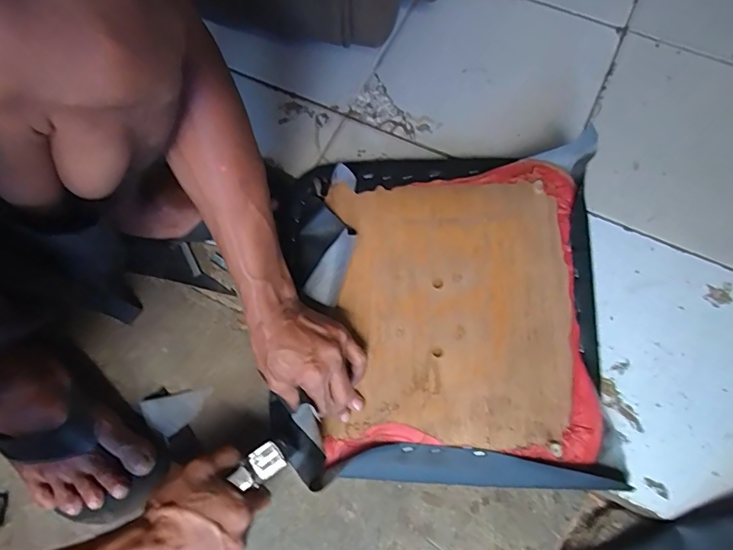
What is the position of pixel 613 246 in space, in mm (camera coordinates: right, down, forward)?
(299, -35, 565)

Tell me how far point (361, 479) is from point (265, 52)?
1.873ft

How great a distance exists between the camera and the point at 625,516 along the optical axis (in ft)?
1.58

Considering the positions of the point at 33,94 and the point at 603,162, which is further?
the point at 603,162

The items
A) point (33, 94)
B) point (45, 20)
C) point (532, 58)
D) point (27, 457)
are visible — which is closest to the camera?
point (45, 20)

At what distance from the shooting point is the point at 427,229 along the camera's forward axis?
21.30 inches

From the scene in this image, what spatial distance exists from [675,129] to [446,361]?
1.449ft

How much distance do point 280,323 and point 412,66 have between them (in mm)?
460

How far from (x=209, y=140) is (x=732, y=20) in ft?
2.47

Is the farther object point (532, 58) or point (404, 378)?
point (532, 58)

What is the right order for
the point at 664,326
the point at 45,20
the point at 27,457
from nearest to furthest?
the point at 45,20 → the point at 27,457 → the point at 664,326

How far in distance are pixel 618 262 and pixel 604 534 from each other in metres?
0.30

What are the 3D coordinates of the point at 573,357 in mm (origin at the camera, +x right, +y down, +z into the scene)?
(221, 88, 497)

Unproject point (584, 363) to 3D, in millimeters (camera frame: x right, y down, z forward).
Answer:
(232, 94, 496)

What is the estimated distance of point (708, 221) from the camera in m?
0.56

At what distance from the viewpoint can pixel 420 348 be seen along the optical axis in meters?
0.51

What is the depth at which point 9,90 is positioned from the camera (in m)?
0.19

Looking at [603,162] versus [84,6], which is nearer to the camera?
[84,6]

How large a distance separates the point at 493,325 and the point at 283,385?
0.23 metres

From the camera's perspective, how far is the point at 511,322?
50.8 centimetres

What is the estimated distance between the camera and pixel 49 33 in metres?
0.18

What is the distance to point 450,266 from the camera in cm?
52.6

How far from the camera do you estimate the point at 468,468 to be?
0.48 m
